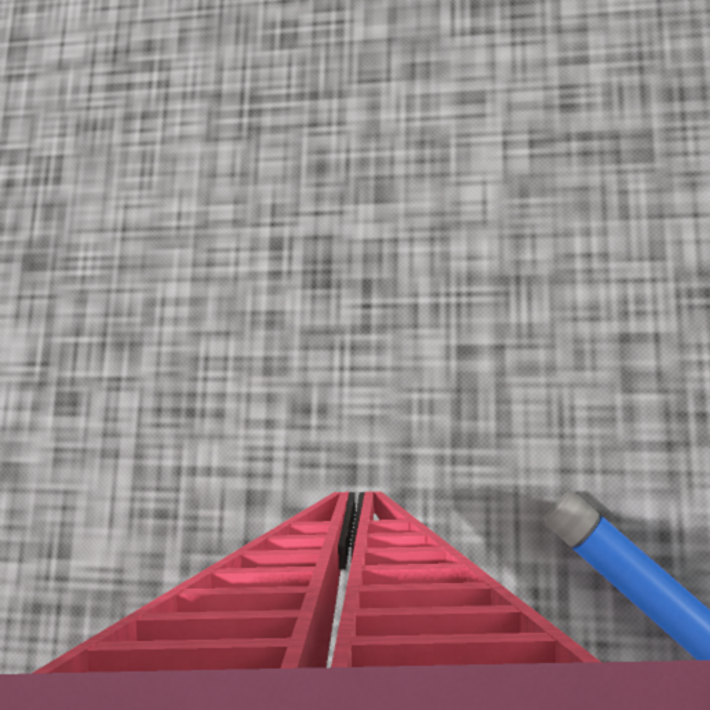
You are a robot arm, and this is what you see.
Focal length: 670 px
**teleop check: sideways distance from claw to the marker? Answer in centimetres.**
right: 6.8cm

**Shift needed to aim at pixel x=656, y=166, excluding any forward motion? Answer in centimetres.**
right: 8.2cm and up: 7.9cm

**Describe the move, relative to the hand, that would put the fingertips at pixel x=123, y=146. Answer in centimetres.**
left: 8.0cm, up: 8.9cm and forward: 7.8cm

**i need the depth for the marker
Answer in centimetres.**
15.9cm

